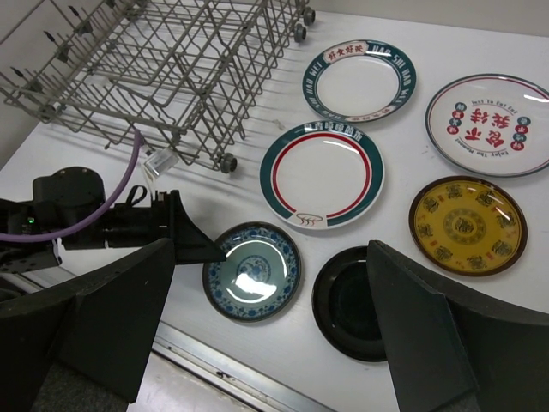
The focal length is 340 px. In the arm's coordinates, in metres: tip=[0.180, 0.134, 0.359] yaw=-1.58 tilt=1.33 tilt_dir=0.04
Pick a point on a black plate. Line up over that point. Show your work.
Black plate: pixel (344, 309)
Spot straight below the gripper: (332, 327)
Error right in the image ≈ 0.018 m
Error up in the image ≈ 0.024 m
Image right, in the arm's axes = (cos(yaw), sin(yaw)) = (cos(-1.58), sin(-1.58)) = (-0.009, -1.000)
Image up, in the arm's axes = (-sin(yaw), cos(yaw)) = (1.000, -0.009)
Move = error right × image right + error up × image up = 0.018 × (-0.009, -1.000) + 0.024 × (1.000, -0.009) = (0.024, -0.018) m
Target = tip + move = (0.180, 0.134) + (0.024, -0.018) = (0.204, 0.116) m
Length of the move = √(0.024² + (-0.018)²) = 0.030 m
Lined up before the move (within 0.02 m)? 0.030 ≥ 0.02, so no
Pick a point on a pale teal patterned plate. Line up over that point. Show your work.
Pale teal patterned plate: pixel (249, 287)
Spot straight below the gripper: (332, 327)
Error right in the image ≈ -0.120 m
Error up in the image ≈ 0.060 m
Image right, in the arm's axes = (cos(yaw), sin(yaw)) = (cos(-1.58), sin(-1.58)) = (-0.009, -1.000)
Image up, in the arm's axes = (-sin(yaw), cos(yaw)) = (1.000, -0.009)
Move = error right × image right + error up × image up = -0.120 × (-0.009, -1.000) + 0.060 × (1.000, -0.009) = (0.061, 0.119) m
Target = tip + move = (0.180, 0.134) + (0.061, 0.119) = (0.241, 0.253) m
Length of the move = √(0.061² + 0.119²) = 0.134 m
Lined up before the move (within 0.02 m)? 0.134 ≥ 0.02, so no
